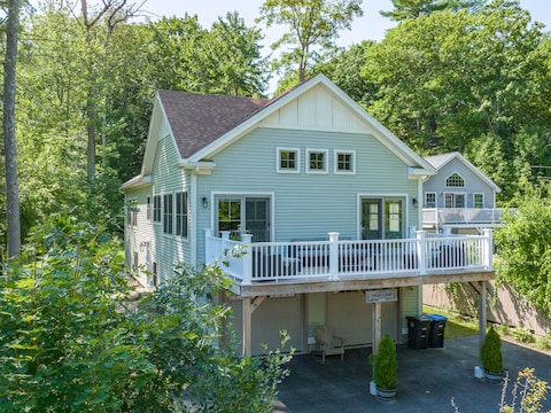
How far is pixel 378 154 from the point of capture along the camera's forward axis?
1282 centimetres

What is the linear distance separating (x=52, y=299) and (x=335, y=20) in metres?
29.9

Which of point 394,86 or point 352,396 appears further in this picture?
point 394,86

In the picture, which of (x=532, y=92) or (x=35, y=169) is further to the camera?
(x=532, y=92)

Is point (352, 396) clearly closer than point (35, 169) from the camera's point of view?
Yes

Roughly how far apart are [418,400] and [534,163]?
32.9 metres

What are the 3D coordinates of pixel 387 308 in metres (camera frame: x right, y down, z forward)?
(3.15, 2.86, 12.88)

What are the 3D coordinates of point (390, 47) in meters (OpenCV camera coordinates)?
(9.72, -13.41, 38.57)

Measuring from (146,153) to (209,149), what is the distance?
5.95 m

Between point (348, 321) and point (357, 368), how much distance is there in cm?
172

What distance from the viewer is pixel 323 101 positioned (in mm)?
12220

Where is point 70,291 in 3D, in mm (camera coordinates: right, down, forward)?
(-1272, 531, 2812)

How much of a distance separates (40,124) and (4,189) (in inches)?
188

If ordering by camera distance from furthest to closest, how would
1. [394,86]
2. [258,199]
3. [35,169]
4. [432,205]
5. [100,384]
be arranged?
1. [394,86]
2. [432,205]
3. [35,169]
4. [258,199]
5. [100,384]

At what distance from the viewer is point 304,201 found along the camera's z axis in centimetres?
1209

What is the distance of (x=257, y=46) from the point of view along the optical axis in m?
34.3

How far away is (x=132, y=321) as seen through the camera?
120 inches

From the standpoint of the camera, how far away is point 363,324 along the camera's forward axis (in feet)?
41.6

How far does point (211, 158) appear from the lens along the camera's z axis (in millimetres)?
11176

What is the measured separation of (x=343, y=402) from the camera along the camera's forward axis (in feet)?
29.2

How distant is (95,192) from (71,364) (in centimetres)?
1886

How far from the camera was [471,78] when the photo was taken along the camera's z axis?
38.2m

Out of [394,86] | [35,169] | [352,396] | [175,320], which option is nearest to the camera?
[175,320]
